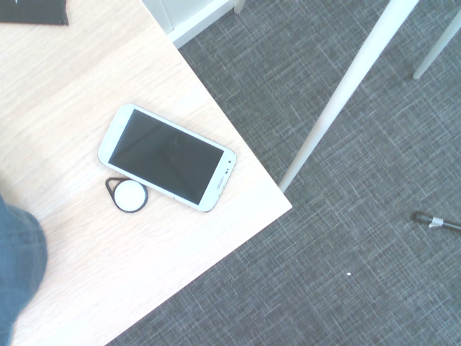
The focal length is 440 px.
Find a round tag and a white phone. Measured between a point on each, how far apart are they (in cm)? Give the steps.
Round tag: pixel (130, 195), depth ≈ 46.6 cm
White phone: pixel (167, 156), depth ≈ 46.3 cm
Gap in the image plane ≈ 5.8 cm
Depth gap = 46.6 − 46.3 = 0.3 cm
Distance = √(gap in the image plane² + depth gap²) = √(5.8² + 0.3²) = 5.8 cm
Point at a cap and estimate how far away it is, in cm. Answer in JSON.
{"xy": [18, 277], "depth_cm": 40.5}
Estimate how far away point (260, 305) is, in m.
1.18
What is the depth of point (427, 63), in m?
1.12
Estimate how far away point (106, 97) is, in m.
0.47
